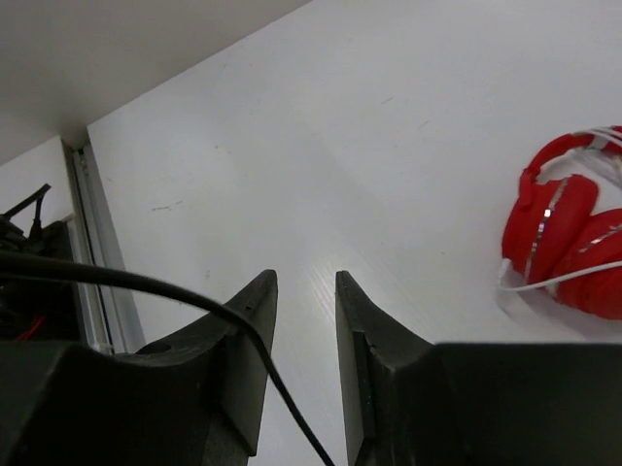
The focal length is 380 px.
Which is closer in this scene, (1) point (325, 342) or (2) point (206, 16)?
(1) point (325, 342)

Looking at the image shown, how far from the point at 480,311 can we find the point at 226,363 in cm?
29.1

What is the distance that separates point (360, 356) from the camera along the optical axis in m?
0.070

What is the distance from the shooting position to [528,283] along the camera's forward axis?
0.288 metres

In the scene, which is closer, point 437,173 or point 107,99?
point 437,173

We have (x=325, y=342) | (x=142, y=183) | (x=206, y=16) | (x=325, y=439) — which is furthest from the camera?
(x=206, y=16)

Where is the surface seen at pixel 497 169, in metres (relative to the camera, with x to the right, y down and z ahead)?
(0.181, -0.062, 0.387)

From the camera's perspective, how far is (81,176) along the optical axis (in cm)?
57.0

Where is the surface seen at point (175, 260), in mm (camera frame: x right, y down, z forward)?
(-160, 34, 421)

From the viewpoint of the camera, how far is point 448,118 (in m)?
0.437

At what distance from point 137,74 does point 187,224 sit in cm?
31.6

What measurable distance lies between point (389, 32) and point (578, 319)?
45.4 cm

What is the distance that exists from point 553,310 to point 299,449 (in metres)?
0.229

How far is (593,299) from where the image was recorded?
0.256 meters

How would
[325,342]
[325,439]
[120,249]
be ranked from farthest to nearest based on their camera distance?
[120,249]
[325,342]
[325,439]

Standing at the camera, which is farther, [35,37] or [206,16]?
[206,16]

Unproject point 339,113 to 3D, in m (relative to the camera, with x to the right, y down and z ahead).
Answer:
(0.026, -0.149, 0.486)

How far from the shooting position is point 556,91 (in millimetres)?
422

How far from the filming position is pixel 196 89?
590mm

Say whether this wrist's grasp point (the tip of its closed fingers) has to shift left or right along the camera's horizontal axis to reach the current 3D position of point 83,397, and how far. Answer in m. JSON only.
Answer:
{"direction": "left", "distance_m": 0.016}

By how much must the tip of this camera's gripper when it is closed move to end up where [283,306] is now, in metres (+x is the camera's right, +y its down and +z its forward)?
(-0.028, 0.053, 0.212)

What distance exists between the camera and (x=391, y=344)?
77mm

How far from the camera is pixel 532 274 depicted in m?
0.279

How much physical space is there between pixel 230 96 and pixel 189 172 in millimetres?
144

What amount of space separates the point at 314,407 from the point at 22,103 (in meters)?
0.593

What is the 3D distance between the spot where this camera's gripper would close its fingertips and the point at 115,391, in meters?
0.111

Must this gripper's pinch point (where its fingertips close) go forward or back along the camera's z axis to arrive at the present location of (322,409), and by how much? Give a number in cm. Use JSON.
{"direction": "forward", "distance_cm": 15.5}
